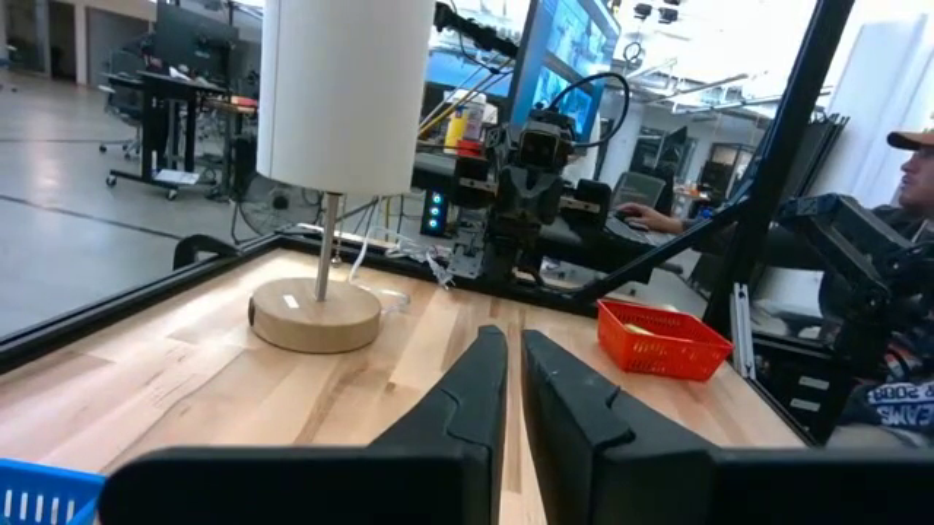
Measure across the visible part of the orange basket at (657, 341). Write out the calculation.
Actual span ≈ 13.1 cm
Opposite edges: (599, 331), (726, 355)
Span in the image = √((726 − 599)² + (355 − 331)²) = 129 px
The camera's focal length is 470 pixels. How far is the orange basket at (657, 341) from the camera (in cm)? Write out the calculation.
Depth = focal length × actual span / span in the image = 470 × 13.1 / 129 = 47.7 cm
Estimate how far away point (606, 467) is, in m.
0.057
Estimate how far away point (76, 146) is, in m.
3.561
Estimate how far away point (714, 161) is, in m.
3.554
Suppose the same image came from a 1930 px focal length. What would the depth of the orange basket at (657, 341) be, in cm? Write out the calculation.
Depth = focal length × actual span / span in the image = 1930 × 13.1 / 129 = 196.0 cm
